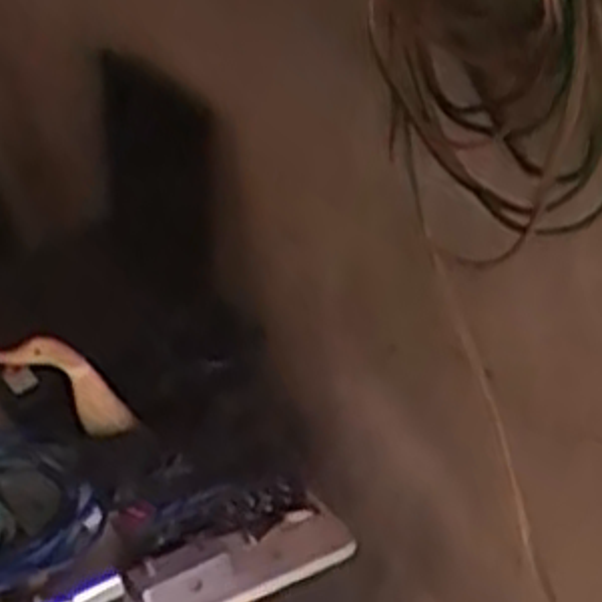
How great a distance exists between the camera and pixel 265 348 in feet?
4.601

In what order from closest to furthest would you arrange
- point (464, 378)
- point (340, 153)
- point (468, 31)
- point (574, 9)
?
point (574, 9) < point (468, 31) < point (464, 378) < point (340, 153)

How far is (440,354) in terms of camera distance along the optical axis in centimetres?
100.8

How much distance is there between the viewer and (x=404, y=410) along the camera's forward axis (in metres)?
1.135

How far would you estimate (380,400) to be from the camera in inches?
46.83

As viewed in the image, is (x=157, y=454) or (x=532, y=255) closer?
(x=532, y=255)

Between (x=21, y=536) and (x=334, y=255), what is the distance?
0.381 m

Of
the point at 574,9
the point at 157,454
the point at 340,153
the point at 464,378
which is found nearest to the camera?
the point at 574,9

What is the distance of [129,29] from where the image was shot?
1472 millimetres

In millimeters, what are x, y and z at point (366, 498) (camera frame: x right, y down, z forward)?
(67, 205, 1307)

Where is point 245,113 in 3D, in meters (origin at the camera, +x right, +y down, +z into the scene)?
(-0.052, -0.181, 1.263)

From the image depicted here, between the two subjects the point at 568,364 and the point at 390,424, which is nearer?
the point at 568,364

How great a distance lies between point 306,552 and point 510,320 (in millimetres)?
397

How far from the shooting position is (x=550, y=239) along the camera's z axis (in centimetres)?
80.4

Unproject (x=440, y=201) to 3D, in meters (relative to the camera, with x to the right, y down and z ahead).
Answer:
(0.094, -0.067, 0.855)

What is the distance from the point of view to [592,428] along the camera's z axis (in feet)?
2.812

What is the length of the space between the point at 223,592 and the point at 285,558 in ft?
0.227

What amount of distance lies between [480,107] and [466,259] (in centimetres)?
9.9

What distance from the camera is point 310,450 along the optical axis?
1392 millimetres

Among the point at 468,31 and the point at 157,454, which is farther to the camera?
the point at 157,454

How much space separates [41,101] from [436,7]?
1114 mm

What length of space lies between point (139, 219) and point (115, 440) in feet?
1.306

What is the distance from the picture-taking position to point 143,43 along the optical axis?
1456mm
